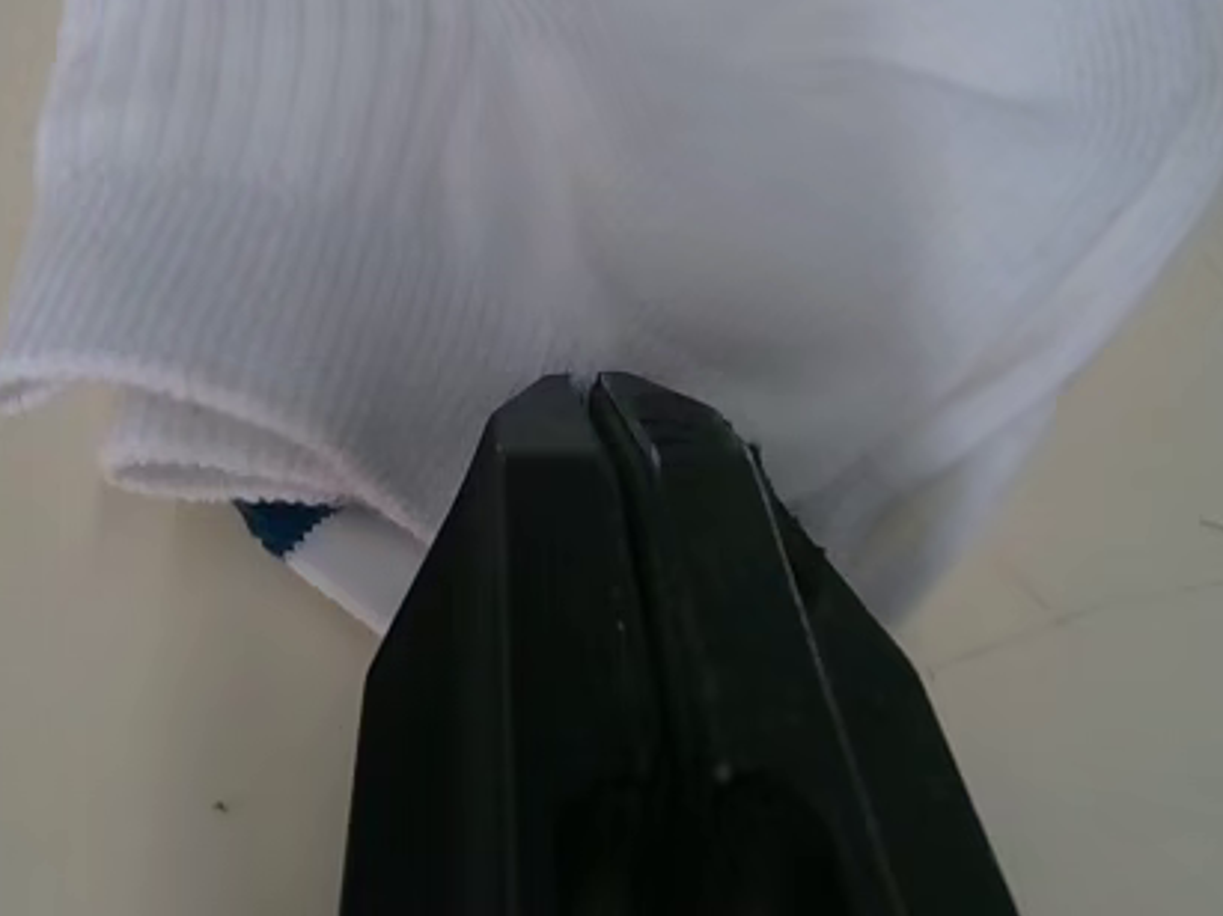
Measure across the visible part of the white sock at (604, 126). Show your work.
Physical size ~ 10.1 cm
Endpoints: (63, 38), (1191, 222)
Size in the image = sqrt((1191 - 63)**2 + (222 - 38)**2) = 1143 px
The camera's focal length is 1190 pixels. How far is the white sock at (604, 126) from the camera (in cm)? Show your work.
Depth = focal length * physical size / size in the image = 1190 * 10.1 / 1143 = 10.5 cm
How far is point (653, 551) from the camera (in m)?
0.066
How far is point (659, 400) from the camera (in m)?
0.083
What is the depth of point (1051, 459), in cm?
9.8
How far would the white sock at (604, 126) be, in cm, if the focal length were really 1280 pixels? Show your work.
Depth = focal length * physical size / size in the image = 1280 * 10.1 / 1143 = 11.3 cm
